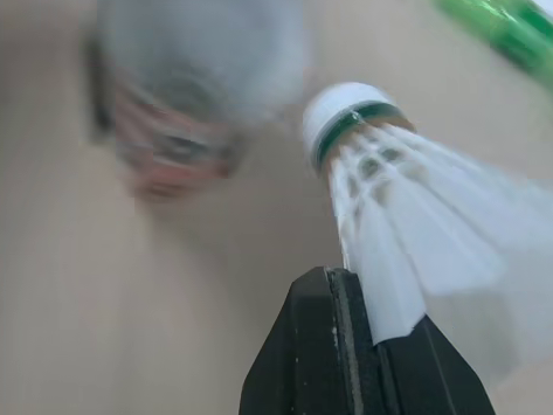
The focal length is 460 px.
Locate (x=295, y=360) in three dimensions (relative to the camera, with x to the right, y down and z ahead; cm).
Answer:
(0.3, 2.1, 6.1)

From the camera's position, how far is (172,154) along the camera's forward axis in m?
0.19

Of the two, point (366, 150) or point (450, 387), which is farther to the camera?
point (366, 150)

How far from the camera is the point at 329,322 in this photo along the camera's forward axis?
66 millimetres

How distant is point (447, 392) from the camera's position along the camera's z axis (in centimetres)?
5.7

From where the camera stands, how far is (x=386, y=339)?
0.208ft

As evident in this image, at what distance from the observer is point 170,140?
0.582 feet

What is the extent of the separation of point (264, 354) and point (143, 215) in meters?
0.20

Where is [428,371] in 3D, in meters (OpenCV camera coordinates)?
(0.021, 0.022, 0.059)

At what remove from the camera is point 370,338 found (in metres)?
0.06

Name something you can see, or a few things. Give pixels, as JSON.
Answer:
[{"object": "shuttlecock", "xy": [420, 223]}]

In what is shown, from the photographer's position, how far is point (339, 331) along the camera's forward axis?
0.07 m

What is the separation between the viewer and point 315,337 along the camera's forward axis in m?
0.06

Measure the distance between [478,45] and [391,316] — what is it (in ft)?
1.89

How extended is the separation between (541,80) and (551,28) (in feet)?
0.19
